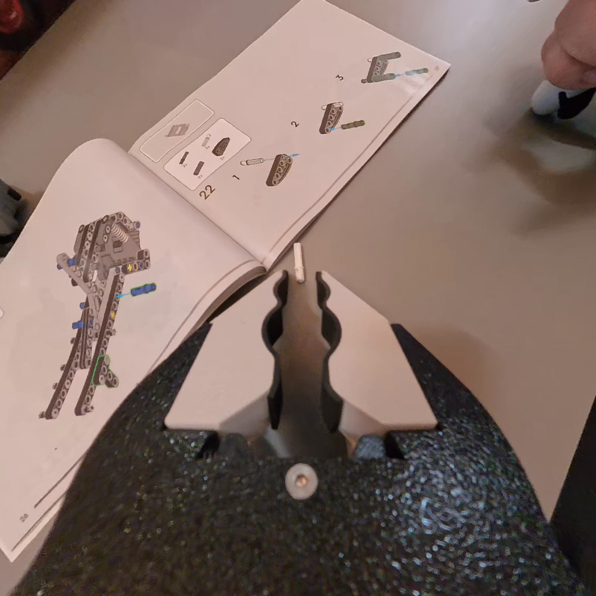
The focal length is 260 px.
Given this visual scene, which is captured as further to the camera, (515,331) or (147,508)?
(515,331)

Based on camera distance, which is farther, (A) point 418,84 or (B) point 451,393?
(A) point 418,84

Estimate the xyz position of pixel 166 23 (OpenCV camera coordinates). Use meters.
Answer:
(-0.102, -0.213, 0.210)

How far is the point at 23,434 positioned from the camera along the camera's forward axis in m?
0.139

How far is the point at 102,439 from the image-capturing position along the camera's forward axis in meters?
0.061

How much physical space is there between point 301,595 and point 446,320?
13.9cm

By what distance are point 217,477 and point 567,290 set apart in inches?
7.78

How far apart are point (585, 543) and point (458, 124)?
0.253 meters

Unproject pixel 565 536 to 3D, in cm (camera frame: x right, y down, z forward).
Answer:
(14.4, 12.9, 13.6)

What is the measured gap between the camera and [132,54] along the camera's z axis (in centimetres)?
20.3

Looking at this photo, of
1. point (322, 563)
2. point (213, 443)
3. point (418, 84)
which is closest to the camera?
point (322, 563)

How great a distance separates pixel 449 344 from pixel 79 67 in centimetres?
32.2

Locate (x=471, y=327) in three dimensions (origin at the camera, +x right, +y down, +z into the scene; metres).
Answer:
(0.097, 0.017, 0.143)

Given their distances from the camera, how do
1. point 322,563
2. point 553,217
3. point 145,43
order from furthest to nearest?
point 145,43 → point 553,217 → point 322,563

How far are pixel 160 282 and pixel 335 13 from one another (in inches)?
9.57

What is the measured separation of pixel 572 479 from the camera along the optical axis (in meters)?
0.150

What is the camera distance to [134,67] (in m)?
0.200

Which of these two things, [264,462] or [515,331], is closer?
[264,462]

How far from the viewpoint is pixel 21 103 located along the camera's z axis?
0.196 metres

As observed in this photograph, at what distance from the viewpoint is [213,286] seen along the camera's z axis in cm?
12.7

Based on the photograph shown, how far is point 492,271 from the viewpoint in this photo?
150 mm

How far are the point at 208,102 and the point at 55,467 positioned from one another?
0.778ft

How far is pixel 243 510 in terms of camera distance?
4.6 centimetres
